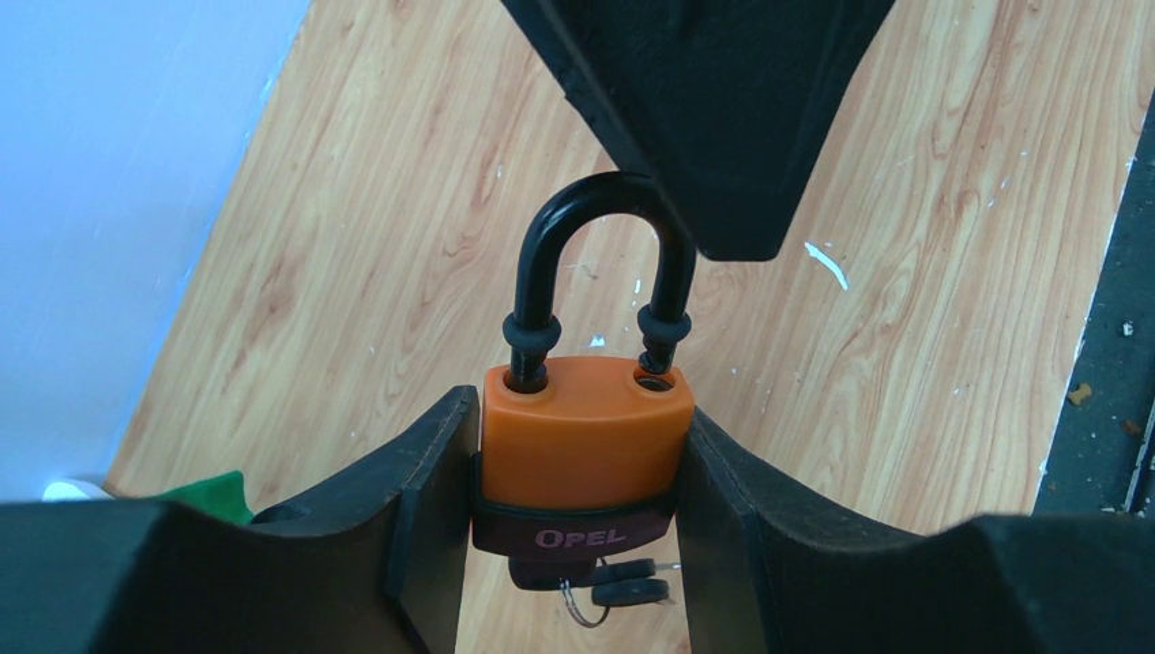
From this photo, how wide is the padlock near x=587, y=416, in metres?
It measures about 0.040 metres.
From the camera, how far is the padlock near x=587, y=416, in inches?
Looks like 4.3 inches.
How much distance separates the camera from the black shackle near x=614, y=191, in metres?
The depth is 0.092 metres.
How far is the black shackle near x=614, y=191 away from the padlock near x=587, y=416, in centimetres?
About 4.1 centimetres, straight-line.
